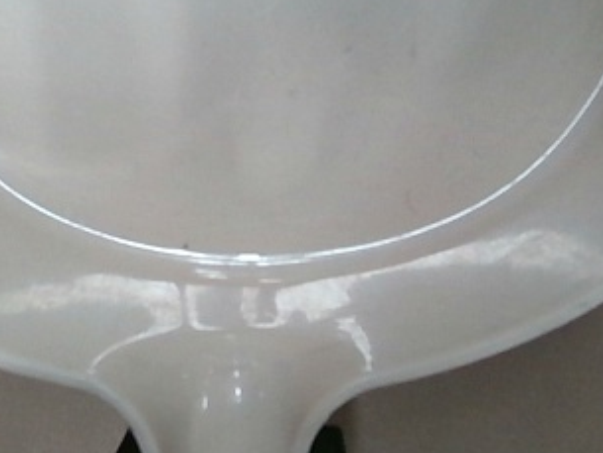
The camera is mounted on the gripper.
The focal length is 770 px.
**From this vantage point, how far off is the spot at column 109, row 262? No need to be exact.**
188 millimeters

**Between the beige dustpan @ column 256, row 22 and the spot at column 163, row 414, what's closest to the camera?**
The spot at column 163, row 414

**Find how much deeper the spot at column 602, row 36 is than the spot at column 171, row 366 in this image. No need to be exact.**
31 millimeters

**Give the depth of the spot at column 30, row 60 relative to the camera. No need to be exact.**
195 millimeters

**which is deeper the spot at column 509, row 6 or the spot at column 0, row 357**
The spot at column 509, row 6

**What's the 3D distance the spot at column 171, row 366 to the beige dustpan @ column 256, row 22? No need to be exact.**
89 millimeters

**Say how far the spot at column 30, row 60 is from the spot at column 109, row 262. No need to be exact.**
57 millimeters

